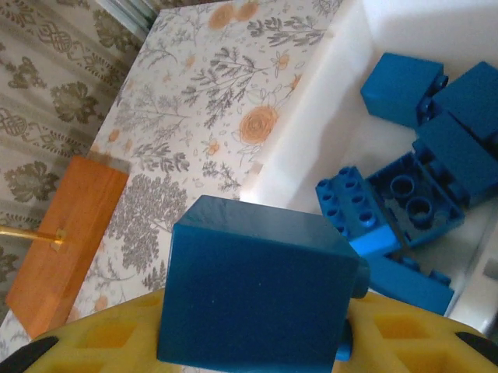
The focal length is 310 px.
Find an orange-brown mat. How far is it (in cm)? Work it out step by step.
Location: (66, 234)
Edges: (24, 328), (97, 161)
Apparent size = sqrt((97 - 24)^2 + (328 - 161)^2) = 182 px
True size: about 21.5 cm
Distance from the camera = focal length * true size / apparent size = 310 * 21.5 / 182 = 36.6 cm
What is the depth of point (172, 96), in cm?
37.5
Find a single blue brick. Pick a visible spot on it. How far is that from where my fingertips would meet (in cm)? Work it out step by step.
Where the fingertips would meet: at (255, 301), depth: about 9.3 cm
Single blue brick: at (256, 291), depth: about 6.3 cm
Forward = object depth - fingertip depth = 6.3 - 9.3 = -3.0 cm
Right of the fingertips: about 0.0 cm
Down from the fingertips: about -1.4 cm
Distance = sqrt(forward^2 + right^2 + down^2) = sqrt((-3.0)^2 + 0.0^2 + (-1.4)^2) = 3.3 cm
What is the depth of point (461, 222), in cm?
16.1
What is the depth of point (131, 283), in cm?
30.8
